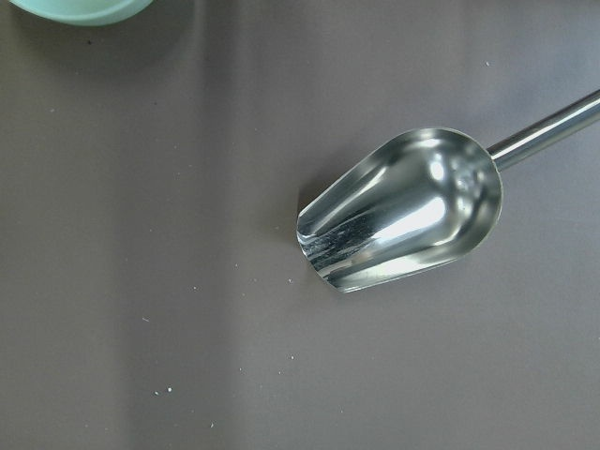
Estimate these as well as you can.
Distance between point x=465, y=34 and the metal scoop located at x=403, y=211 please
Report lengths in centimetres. roughly 14.3 cm
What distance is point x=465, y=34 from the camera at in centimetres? roughly 32.7 cm
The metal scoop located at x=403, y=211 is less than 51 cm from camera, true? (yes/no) yes
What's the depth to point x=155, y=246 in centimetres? roughly 33.8 cm
